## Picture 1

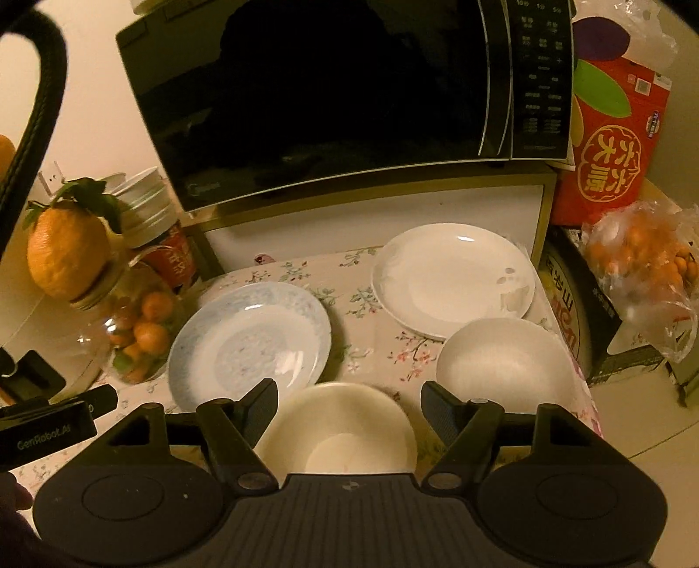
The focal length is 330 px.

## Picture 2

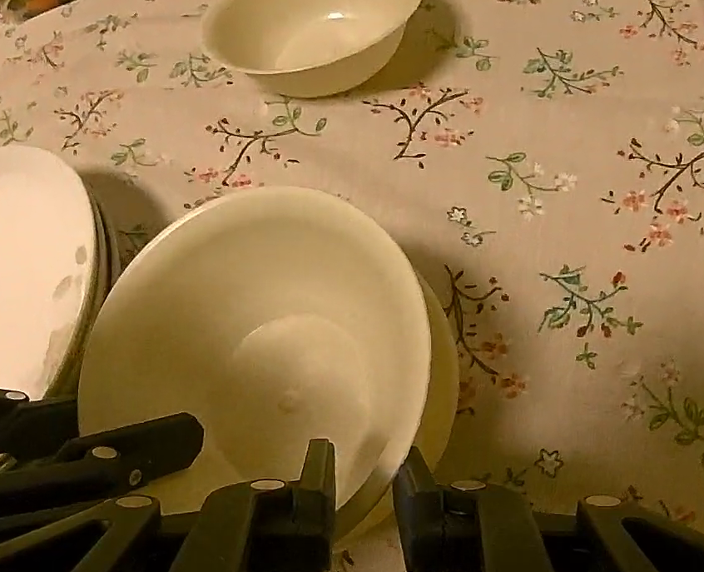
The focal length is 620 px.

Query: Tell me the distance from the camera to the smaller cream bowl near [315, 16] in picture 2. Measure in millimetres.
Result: roughly 337 mm
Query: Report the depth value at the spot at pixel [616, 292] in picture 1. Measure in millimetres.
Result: roughly 374 mm
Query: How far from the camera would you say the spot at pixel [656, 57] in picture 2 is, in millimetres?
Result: roughly 285 mm
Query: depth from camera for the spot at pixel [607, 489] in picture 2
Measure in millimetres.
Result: roughly 199 mm
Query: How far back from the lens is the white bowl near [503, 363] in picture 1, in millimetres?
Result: roughly 268 mm
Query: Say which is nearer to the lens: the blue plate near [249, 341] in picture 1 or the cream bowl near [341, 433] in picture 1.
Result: the cream bowl
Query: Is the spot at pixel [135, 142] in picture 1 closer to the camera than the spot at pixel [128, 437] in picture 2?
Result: no
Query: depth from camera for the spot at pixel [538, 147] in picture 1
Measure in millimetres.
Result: roughly 277 mm
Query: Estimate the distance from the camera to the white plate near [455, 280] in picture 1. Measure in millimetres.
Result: roughly 356 mm
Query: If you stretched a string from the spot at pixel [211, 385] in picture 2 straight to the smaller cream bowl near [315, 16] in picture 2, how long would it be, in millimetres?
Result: roughly 238 mm
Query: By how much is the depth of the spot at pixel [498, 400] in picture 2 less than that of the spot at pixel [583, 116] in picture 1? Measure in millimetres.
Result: 122 mm
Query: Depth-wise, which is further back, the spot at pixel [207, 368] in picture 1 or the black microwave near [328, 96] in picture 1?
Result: the spot at pixel [207, 368] in picture 1
